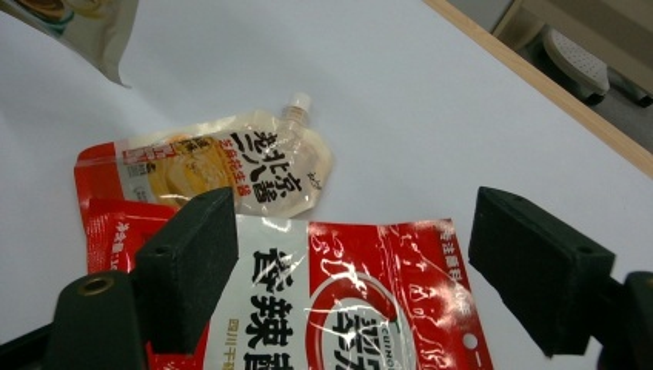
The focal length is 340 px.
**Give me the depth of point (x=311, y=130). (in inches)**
10.9

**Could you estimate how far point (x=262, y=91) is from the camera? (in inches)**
11.3

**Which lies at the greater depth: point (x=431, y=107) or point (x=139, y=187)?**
point (x=431, y=107)

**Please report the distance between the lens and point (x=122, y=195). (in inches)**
7.4

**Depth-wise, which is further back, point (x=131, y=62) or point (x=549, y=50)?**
point (x=549, y=50)

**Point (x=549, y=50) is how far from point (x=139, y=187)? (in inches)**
77.2

